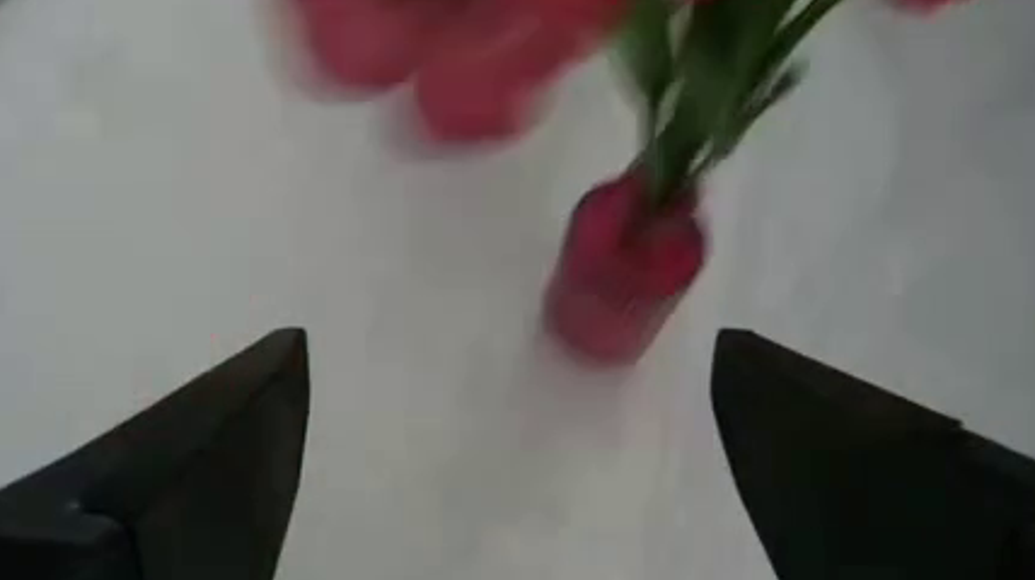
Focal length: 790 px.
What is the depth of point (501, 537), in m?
0.355
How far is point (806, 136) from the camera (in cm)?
46.8
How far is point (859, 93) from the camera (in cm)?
48.4
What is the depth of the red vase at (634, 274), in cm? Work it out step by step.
Real size ≈ 5.3 cm
Opposite edges: (562, 250), (684, 291)
Size in the image = √((684 - 562)² + (291 - 250)²) = 129 px
Distance from the camera = focal length × real size / size in the image = 790 × 5.3 / 129 = 32.5 cm
